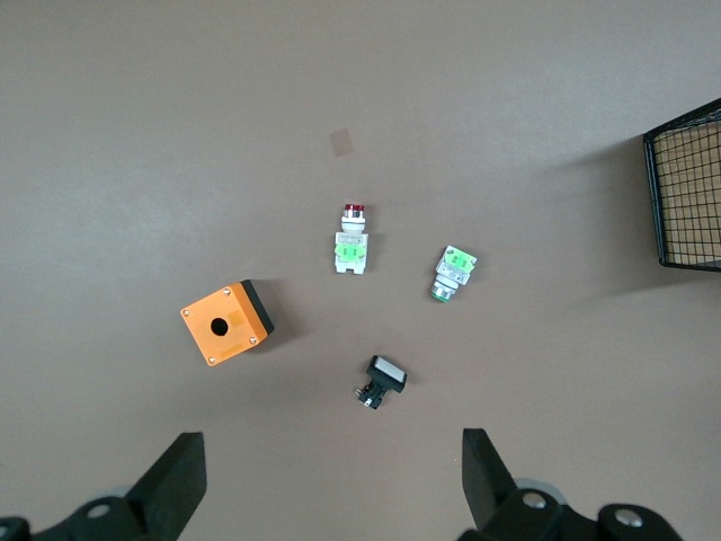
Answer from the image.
Q1. I need the actual distance from the red button at (350, 241) to point (643, 105), not the on-screen one. If it isn't there, say "can't see it".
A1. 37.0 cm

Q2. Tell me the distance between the camera and point (546, 45).
A2. 49.6 cm

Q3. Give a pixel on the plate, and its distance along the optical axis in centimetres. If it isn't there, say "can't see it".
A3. can't see it

